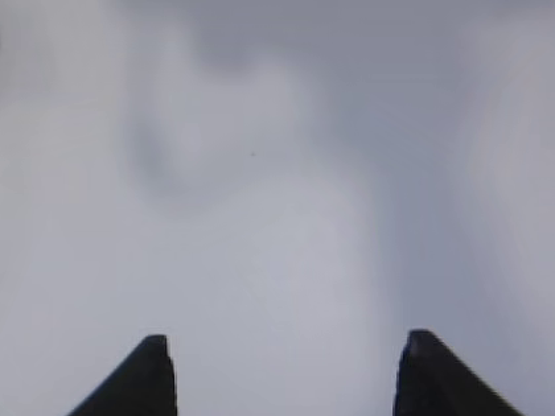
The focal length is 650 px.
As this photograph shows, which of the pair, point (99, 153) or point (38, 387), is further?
point (38, 387)

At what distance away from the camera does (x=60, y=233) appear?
30.1cm

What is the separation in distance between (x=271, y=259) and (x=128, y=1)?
0.127 metres

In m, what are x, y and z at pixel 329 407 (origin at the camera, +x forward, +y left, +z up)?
(0.312, -0.025, -0.096)

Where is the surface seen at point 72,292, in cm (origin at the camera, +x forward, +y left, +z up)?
(30.7, 9.6, -4.0)

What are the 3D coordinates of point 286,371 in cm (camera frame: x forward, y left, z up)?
(30.9, -0.4, -7.8)

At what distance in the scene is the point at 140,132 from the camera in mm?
288

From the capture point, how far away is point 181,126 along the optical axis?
0.286 meters

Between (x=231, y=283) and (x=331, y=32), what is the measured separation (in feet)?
0.395

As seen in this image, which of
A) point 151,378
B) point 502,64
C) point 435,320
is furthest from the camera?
point 435,320

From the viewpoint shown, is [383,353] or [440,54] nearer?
[440,54]

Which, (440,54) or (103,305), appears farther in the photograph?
(103,305)

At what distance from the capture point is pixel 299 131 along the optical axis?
0.283 metres

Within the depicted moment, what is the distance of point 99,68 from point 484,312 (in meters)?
0.203

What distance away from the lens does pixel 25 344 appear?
31.4 centimetres

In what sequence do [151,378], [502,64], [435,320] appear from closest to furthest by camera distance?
[151,378] < [502,64] < [435,320]

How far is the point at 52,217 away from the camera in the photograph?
0.299 metres

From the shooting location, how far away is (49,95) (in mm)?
287

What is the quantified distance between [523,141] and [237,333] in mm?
155

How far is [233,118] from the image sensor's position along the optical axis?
28.4 cm

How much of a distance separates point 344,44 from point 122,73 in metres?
0.096

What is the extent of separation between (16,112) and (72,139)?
26 millimetres

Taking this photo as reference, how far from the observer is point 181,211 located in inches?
11.61
